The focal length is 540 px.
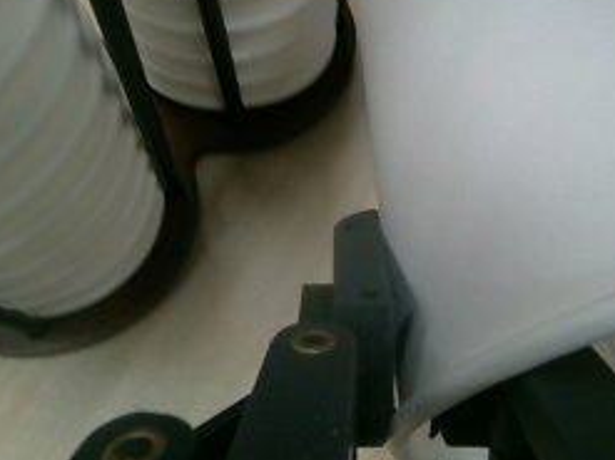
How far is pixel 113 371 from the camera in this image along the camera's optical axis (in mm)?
193

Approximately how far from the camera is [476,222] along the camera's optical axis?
0.076m

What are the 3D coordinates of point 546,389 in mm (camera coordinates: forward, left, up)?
(60, -27, -18)

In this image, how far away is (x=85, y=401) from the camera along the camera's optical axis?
0.623 feet

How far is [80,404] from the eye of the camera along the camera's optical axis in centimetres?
19.0

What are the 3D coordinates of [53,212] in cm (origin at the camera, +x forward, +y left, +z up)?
(13.7, 6.2, 0.4)

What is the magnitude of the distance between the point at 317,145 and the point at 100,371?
4.64 inches

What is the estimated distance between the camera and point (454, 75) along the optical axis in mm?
87

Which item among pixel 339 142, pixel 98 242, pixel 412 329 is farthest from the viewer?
pixel 339 142

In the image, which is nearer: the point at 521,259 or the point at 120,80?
the point at 521,259

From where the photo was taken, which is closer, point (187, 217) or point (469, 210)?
point (469, 210)

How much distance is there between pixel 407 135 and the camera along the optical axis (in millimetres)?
96

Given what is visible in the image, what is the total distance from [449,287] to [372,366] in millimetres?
16

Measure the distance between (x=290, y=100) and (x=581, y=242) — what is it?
0.551 ft

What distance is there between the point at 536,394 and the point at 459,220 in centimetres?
2.8

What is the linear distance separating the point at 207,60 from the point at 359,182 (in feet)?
0.248

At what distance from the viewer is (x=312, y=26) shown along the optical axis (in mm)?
191

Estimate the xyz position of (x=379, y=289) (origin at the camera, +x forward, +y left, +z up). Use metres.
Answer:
(0.081, -0.011, -0.009)

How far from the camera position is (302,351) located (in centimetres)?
6.9

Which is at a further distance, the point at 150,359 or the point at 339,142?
the point at 339,142

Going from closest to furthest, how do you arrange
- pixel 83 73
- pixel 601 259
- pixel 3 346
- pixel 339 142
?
pixel 601 259 < pixel 83 73 < pixel 3 346 < pixel 339 142

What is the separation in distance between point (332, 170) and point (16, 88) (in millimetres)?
132

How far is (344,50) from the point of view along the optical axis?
22.9 centimetres
